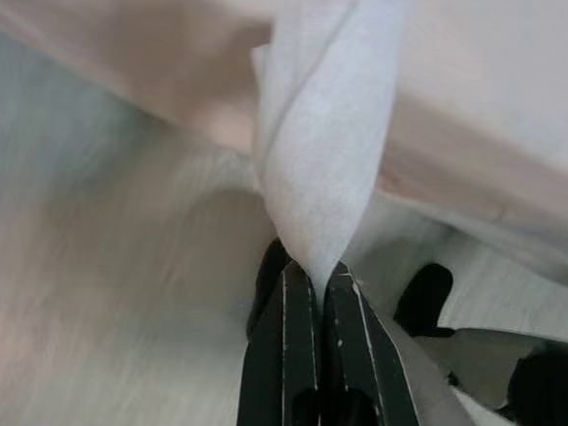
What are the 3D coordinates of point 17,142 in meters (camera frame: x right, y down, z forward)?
(-0.377, -0.100, 0.565)

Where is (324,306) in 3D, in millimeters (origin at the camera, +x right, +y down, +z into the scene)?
(8, 19, 81)

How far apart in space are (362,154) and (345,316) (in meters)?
0.034

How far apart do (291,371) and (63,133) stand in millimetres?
608

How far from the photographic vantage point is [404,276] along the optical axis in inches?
24.74

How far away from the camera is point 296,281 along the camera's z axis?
3.23 inches

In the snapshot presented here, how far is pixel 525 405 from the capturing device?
35.1 cm

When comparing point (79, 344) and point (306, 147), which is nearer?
point (306, 147)

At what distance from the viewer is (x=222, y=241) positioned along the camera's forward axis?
59.8 centimetres

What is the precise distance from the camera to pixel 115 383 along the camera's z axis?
610 mm

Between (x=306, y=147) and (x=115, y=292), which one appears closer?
(x=306, y=147)

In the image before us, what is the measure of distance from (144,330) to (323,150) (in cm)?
59.5

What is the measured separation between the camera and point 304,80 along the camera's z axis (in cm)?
8.7

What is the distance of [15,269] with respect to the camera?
0.580 m

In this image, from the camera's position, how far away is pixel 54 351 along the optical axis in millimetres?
597

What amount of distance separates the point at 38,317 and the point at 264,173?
0.638 meters

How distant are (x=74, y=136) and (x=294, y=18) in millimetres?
567

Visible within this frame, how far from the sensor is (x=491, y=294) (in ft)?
2.143

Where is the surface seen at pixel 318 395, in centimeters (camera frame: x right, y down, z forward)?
(0.6, 3.1, 6.6)

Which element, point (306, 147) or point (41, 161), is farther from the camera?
point (41, 161)

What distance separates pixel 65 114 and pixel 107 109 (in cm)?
5.9
